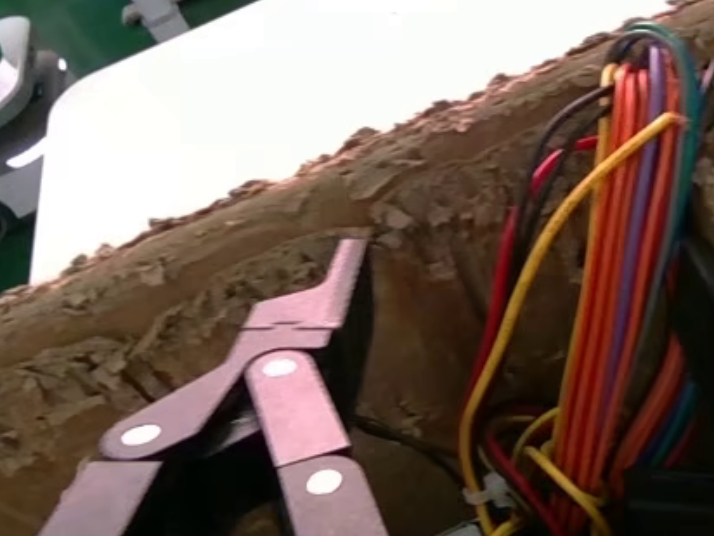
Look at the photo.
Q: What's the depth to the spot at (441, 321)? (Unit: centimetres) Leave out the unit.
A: 18.8
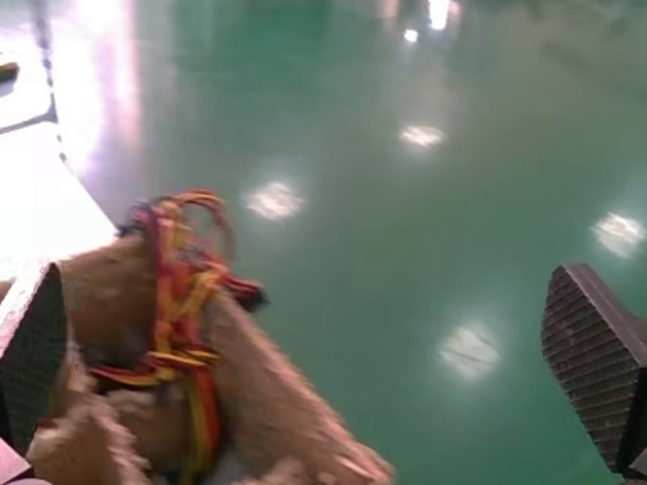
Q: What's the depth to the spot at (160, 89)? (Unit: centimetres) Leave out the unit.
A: 258.9
